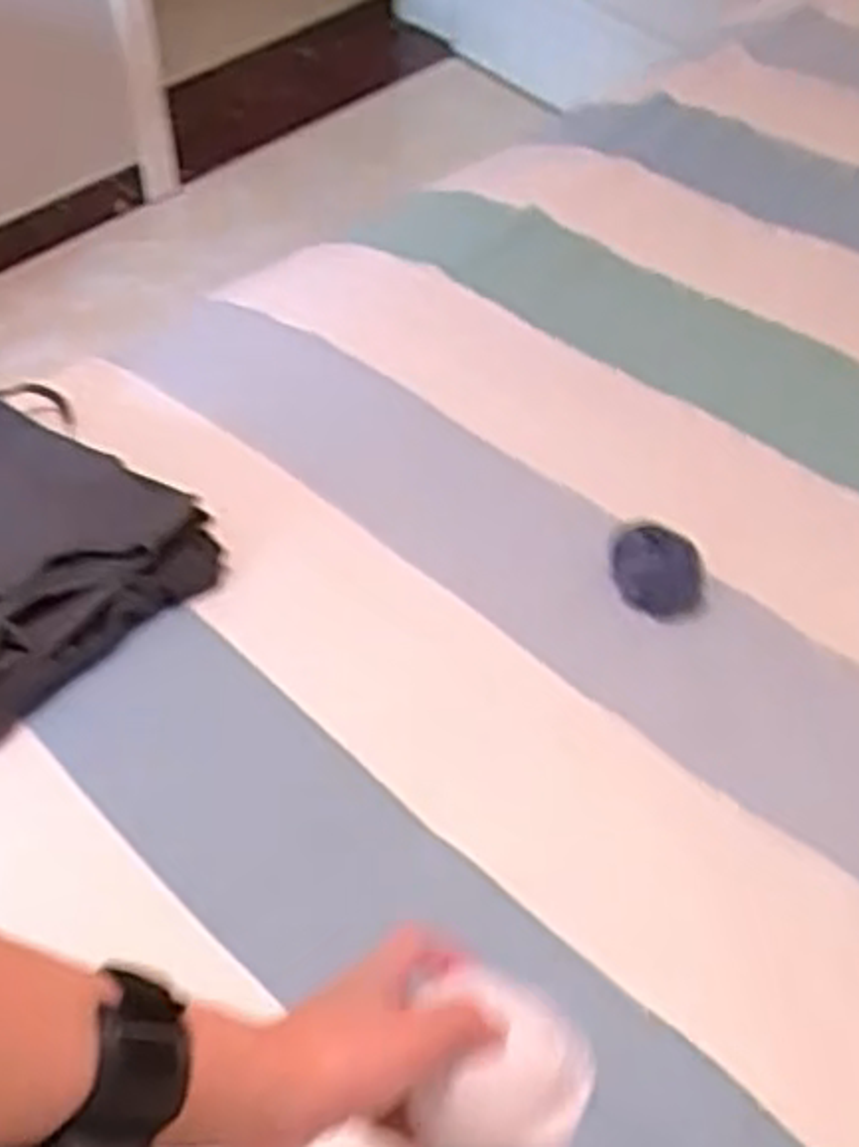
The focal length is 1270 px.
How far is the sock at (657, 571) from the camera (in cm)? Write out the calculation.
Opposite edges: (657, 522), (657, 619)
Physical size ~ 6.9 cm
Size in the image = 619 - 522 = 97 px
Depth = focal length * physical size / size in the image = 1270 * 6.9 / 97 = 90.3 cm
